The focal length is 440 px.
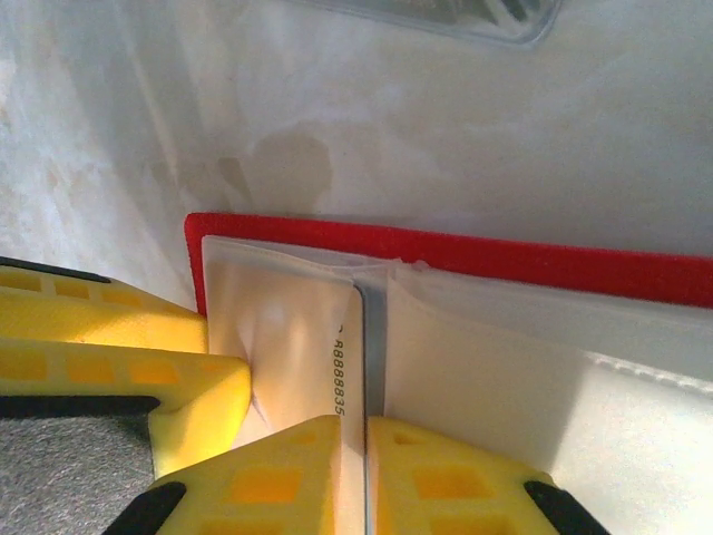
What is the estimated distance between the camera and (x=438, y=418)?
82 millimetres

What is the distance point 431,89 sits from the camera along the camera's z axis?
0.074 m

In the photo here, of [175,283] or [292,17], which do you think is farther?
[175,283]

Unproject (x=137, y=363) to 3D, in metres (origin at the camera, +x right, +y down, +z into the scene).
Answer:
(-0.046, 0.019, 0.092)

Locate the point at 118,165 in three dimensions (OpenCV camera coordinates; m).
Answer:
(-0.083, -0.037, 0.152)

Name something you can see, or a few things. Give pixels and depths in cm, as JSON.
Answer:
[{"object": "credit card", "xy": [348, 351], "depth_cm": 9.1}]

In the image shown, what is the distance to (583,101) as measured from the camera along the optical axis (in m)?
0.061

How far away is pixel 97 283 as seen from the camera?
0.396ft

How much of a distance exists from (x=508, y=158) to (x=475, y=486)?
51 mm

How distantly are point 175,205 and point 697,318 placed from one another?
129 millimetres

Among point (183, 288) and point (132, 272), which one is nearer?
point (183, 288)

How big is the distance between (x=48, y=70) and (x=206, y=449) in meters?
0.168

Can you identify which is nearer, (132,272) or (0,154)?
(132,272)

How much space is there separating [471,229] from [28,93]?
21.3 cm

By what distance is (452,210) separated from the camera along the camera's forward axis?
0.251 feet

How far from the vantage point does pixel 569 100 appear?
0.202 ft

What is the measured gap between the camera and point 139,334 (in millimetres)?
118

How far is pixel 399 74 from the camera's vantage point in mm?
77
